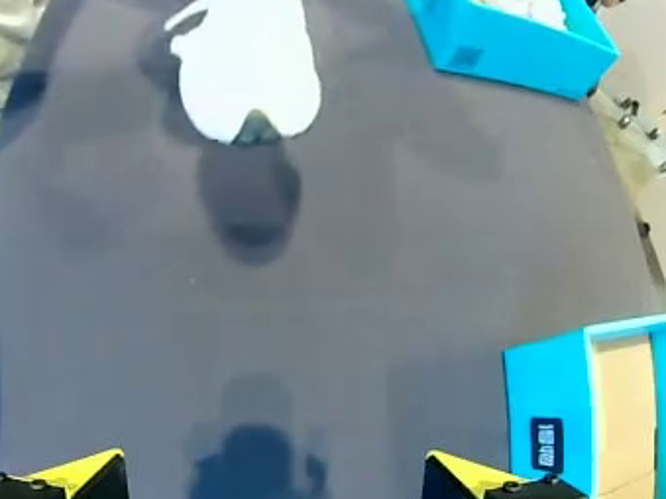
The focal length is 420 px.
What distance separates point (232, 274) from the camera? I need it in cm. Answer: 41.8
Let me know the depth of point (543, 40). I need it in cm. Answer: 49.9
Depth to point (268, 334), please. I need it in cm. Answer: 40.2
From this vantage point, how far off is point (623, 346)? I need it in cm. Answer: 47.5
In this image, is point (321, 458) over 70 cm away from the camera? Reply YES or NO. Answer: NO.
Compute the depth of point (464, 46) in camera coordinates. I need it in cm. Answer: 52.4
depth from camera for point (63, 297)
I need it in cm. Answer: 37.6
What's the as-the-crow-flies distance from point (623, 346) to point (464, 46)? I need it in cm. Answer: 47.4
